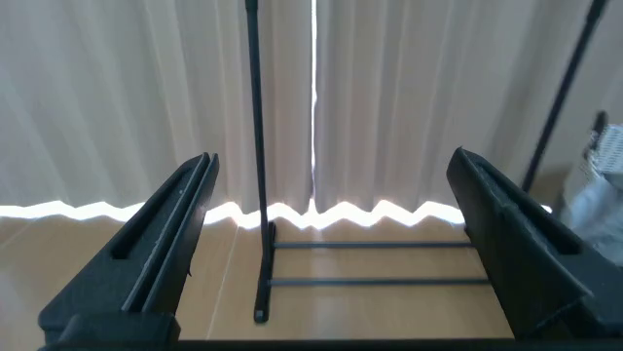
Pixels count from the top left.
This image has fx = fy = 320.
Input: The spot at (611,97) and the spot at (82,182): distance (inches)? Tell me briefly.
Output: Looks like 73.9 inches.
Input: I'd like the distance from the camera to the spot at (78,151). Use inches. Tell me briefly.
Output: Around 44.8 inches.
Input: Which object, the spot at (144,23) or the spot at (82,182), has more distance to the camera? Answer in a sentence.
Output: The spot at (82,182) is the more distant one.
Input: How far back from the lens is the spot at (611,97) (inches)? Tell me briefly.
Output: Depth: 40.0 inches.
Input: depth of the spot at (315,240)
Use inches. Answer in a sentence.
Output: The spot at (315,240) sits about 45.1 inches away.
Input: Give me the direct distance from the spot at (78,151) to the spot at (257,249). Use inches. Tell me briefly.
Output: About 29.2 inches apart.
